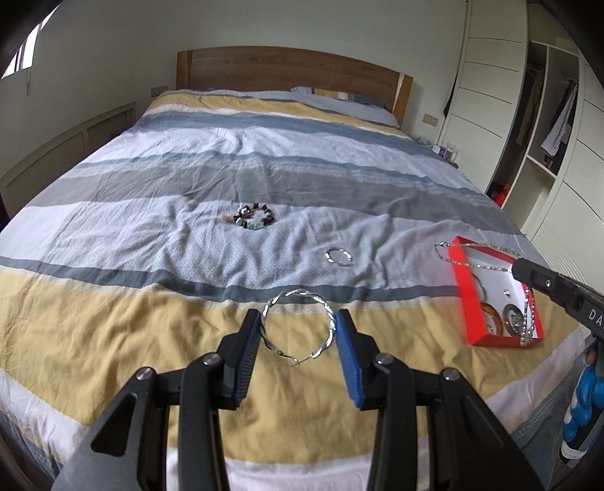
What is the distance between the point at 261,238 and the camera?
330 mm

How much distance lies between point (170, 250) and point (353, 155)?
2.088 feet

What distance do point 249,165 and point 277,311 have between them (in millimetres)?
390

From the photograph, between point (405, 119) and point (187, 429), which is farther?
point (405, 119)

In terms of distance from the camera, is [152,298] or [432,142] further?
[432,142]

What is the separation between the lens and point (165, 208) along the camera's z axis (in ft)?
1.144

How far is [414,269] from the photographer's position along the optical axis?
0.336 metres

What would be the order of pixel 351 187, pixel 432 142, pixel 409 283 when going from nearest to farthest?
pixel 409 283
pixel 351 187
pixel 432 142

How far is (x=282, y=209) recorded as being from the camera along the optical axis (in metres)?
0.395

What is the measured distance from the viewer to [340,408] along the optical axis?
171 mm

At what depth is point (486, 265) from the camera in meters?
0.374

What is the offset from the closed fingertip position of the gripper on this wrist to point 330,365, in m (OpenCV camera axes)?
(0.031, 0.074, 0.076)

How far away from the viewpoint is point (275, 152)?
2.005 feet

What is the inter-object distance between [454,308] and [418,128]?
2062 millimetres

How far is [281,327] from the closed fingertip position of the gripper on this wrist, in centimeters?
11.7

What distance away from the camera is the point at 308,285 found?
11.11 inches

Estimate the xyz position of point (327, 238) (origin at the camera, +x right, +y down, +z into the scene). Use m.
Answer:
(0.043, -0.024, 0.354)

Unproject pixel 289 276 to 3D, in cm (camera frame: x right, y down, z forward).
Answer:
(-1.2, 2.7, 28.8)

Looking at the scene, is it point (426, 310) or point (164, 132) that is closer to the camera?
point (426, 310)

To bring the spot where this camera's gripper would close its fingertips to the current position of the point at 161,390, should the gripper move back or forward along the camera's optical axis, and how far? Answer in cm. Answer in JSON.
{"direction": "back", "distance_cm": 7.0}

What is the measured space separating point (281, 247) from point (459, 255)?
308 mm

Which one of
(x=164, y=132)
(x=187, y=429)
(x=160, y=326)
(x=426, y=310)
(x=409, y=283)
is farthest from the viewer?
(x=164, y=132)

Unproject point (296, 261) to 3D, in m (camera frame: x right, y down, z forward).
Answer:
(-0.003, 0.010, 0.308)

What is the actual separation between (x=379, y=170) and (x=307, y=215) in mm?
376

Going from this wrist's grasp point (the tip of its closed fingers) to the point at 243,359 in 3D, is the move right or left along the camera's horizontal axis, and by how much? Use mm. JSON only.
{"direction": "left", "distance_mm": 21}

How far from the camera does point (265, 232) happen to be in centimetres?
34.1

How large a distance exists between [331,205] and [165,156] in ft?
1.552
